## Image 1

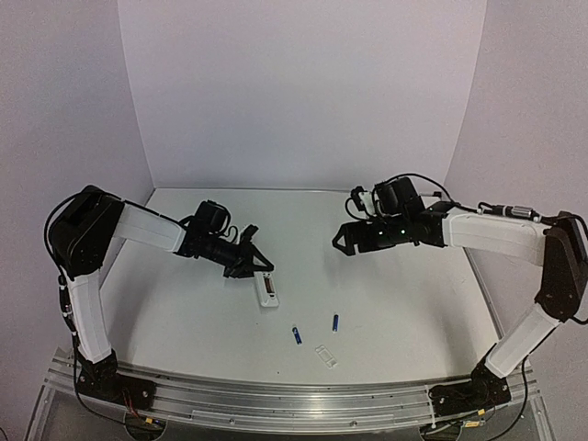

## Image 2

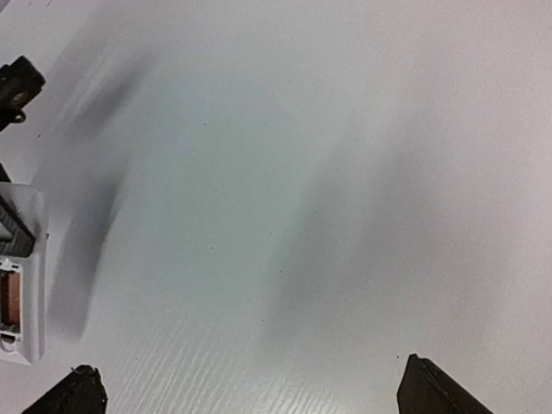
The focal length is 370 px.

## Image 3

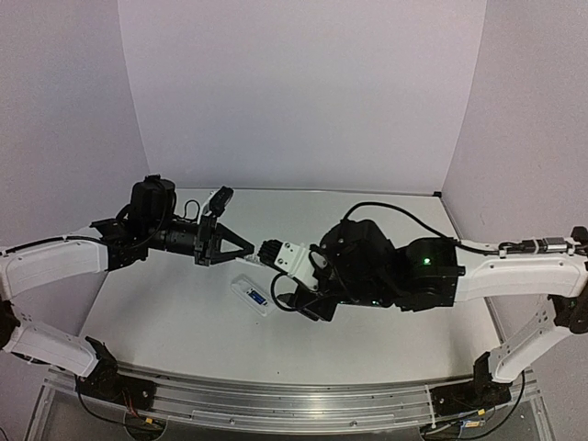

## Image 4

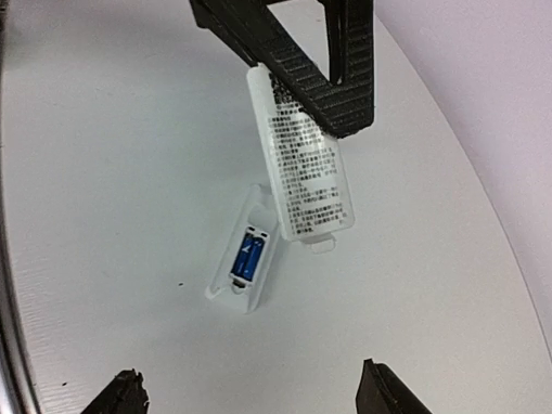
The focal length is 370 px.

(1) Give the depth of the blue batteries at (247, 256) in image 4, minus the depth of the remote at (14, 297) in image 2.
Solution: 12.6 cm
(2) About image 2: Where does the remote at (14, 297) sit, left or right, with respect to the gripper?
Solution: Left
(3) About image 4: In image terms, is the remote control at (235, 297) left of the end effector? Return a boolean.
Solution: True
